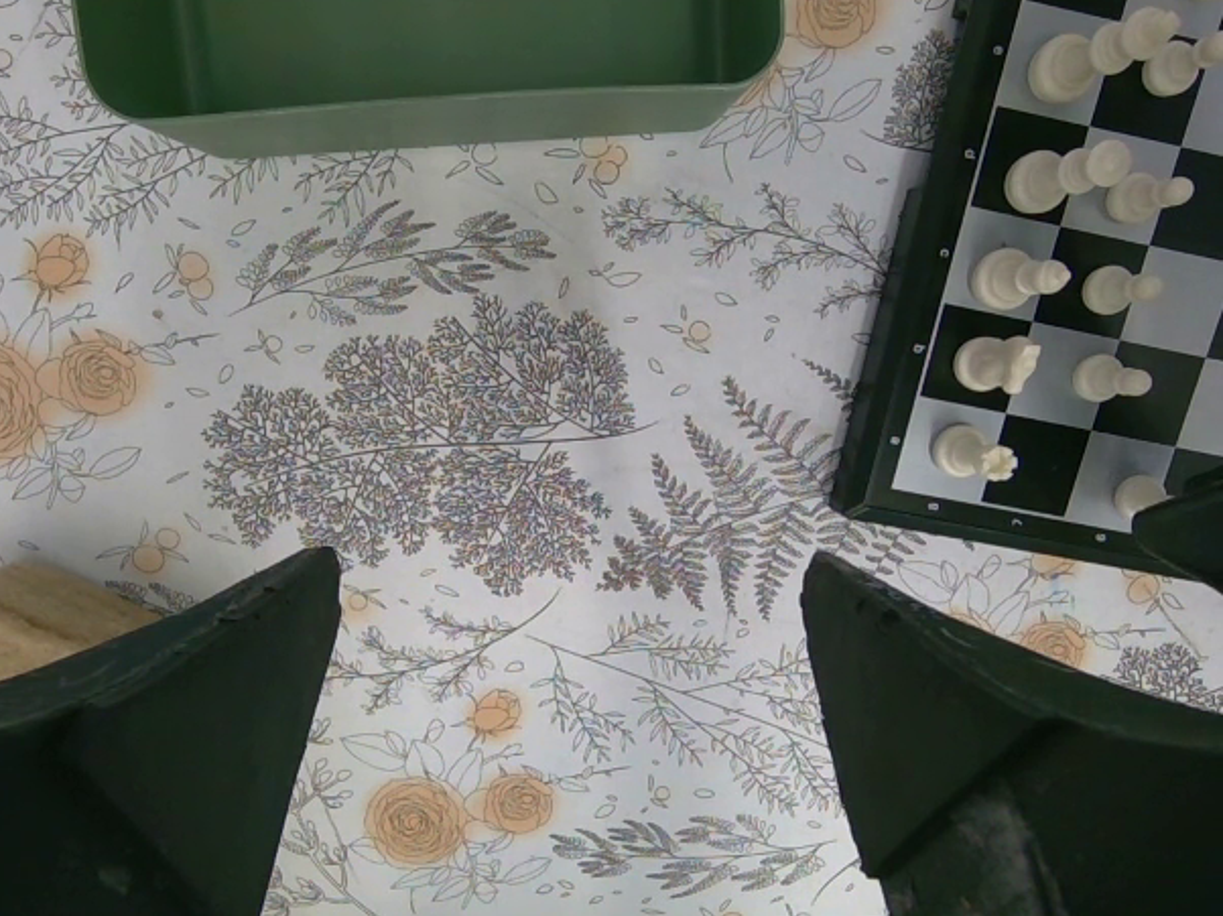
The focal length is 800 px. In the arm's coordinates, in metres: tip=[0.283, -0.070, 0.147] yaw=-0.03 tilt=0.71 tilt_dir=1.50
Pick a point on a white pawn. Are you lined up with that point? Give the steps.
White pawn: at (1112, 285)
Spot straight below the gripper: (555, 458)
Gap right in the image ≈ 0.181 m
Gap up in the image ≈ 0.062 m
Image right, in the arm's axes = (cos(yaw), sin(yaw)) = (cos(-0.03), sin(-0.03)) = (1.000, -0.030)
Image up, in the arm's axes = (-sin(yaw), cos(yaw)) = (0.030, 1.000)
Move = gap right × image right + gap up × image up = 0.181 × (1.000, -0.030) + 0.062 × (0.030, 1.000) = (0.183, 0.057) m
Goal = tip + move = (0.283, -0.070) + (0.183, 0.057) = (0.466, -0.013) m
Distance to move = √(0.183² + 0.057²) = 0.192 m
Lined up (within 0.02 m)? 0.192 ≥ 0.02, so no
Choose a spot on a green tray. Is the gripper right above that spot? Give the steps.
Green tray: at (236, 61)
Spot straight below the gripper: (555, 458)
Gap right in the image ≈ -0.106 m
Gap up in the image ≈ 0.130 m
Image right, in the arm's axes = (cos(yaw), sin(yaw)) = (cos(-0.03), sin(-0.03)) = (1.000, -0.030)
Image up, in the arm's axes = (-sin(yaw), cos(yaw)) = (0.030, 1.000)
Move = gap right × image right + gap up × image up = -0.106 × (1.000, -0.030) + 0.130 × (0.030, 1.000) = (-0.102, 0.133) m
Goal = tip + move = (0.283, -0.070) + (-0.102, 0.133) = (0.181, 0.063) m
Distance to move = √((-0.102)² + 0.133²) = 0.168 m
Lined up (within 0.02 m)? 0.168 ≥ 0.02, so no
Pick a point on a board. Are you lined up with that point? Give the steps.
Board: at (1075, 447)
Spot straight below the gripper: (555, 458)
Gap right in the image ≈ 0.180 m
Gap up in the image ≈ 0.007 m
Image right, in the arm's axes = (cos(yaw), sin(yaw)) = (cos(-0.03), sin(-0.03)) = (1.000, -0.030)
Image up, in the arm's axes = (-sin(yaw), cos(yaw)) = (0.030, 1.000)
Move = gap right × image right + gap up × image up = 0.180 × (1.000, -0.030) + 0.007 × (0.030, 1.000) = (0.180, 0.002) m
Goal = tip + move = (0.283, -0.070) + (0.180, 0.002) = (0.463, -0.068) m
Distance to move = √(0.180² + 0.002²) = 0.180 m
Lined up (within 0.02 m)? 0.180 ≥ 0.02, so no
